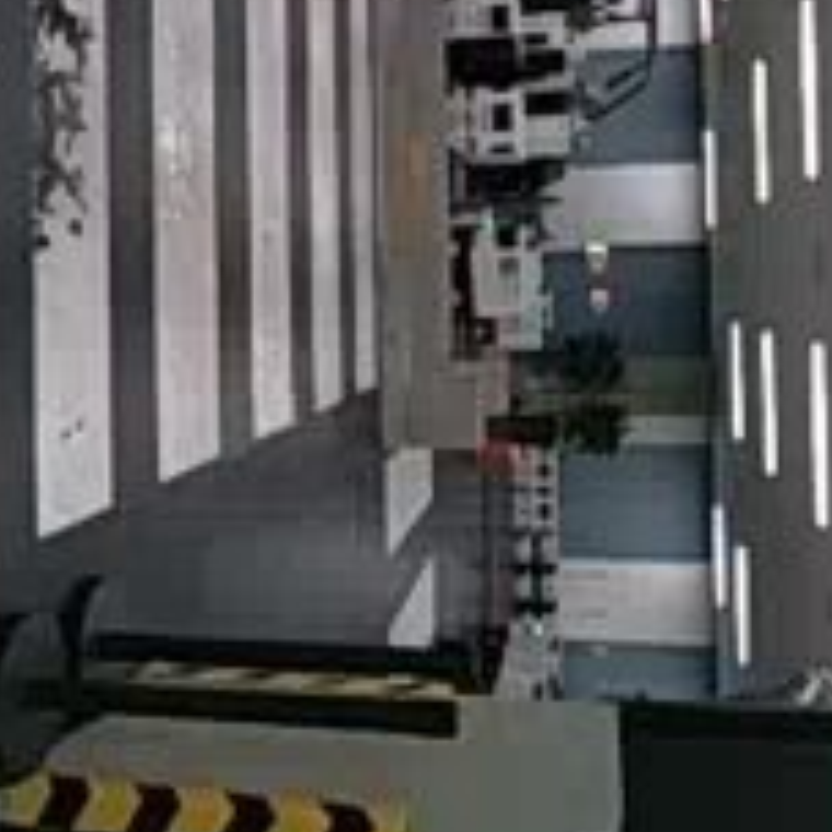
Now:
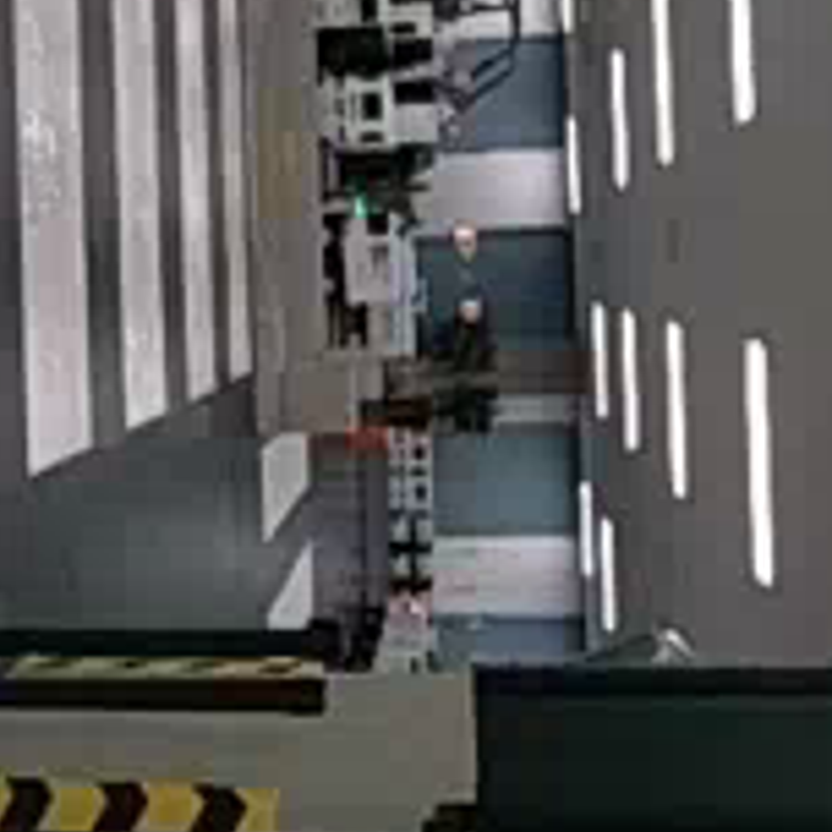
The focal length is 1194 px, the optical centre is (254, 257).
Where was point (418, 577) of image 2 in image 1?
[541, 599]
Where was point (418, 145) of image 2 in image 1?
[549, 157]
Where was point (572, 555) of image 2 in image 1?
[704, 582]
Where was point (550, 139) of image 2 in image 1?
[686, 153]
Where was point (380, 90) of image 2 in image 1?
[511, 101]
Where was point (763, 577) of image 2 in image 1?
out of view
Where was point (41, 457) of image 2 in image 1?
[171, 464]
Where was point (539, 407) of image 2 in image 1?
[670, 428]
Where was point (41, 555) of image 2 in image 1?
[170, 562]
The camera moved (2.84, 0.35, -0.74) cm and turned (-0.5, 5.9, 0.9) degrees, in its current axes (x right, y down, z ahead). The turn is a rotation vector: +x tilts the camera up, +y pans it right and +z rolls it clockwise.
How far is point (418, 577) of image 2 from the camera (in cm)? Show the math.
Same point in image 1: (541, 599)
Lens distortion: small
Without the rotation = (541, 599) rotated by (0.5, -5.9, -0.9) degrees = (418, 578)
Parallax in y = 578 - 577 = 1 px, too small to triangulate
Depth ~ 1406.4 cm
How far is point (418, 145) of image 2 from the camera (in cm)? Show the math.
Same point in image 1: (549, 157)
Lens distortion: small
Without the rotation = (549, 157) rotated by (0.5, -5.9, -0.9) degrees = (420, 145)
Parallax in x = 420 - 418 = 2 px, too small to triangulate
Depth ~ 1034.1 cm
